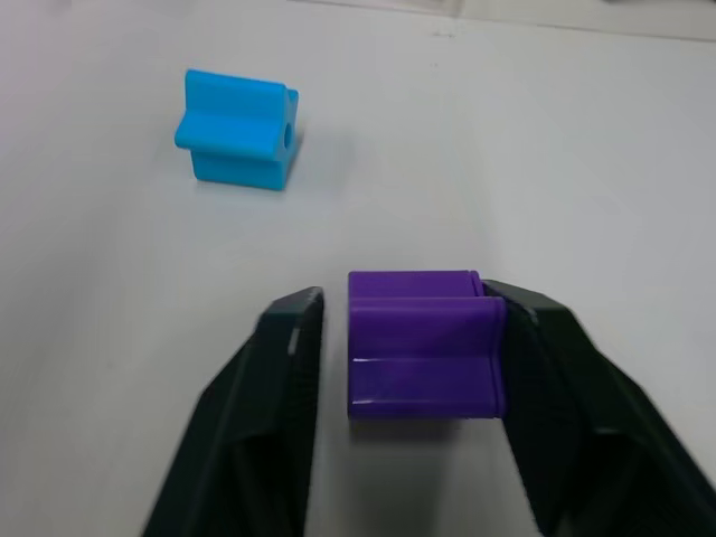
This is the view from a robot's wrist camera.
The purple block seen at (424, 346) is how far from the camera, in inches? 3.3
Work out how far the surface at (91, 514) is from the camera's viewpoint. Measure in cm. 8.2
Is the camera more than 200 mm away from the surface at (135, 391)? No
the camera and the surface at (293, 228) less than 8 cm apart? No
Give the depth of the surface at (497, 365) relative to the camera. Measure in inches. 3.3
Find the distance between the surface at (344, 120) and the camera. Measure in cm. 16.8
